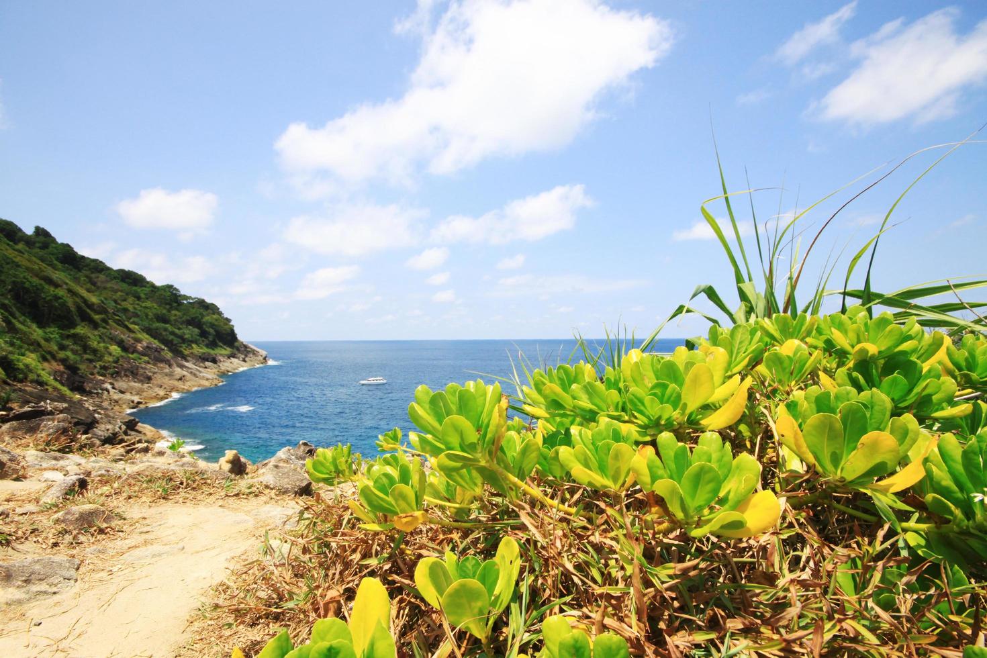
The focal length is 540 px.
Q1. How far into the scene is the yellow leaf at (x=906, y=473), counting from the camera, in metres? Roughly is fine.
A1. 0.78 m

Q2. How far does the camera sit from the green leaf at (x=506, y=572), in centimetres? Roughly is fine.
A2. 75 cm

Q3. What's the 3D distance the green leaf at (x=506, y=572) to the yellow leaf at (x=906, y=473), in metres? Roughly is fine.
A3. 0.59 m

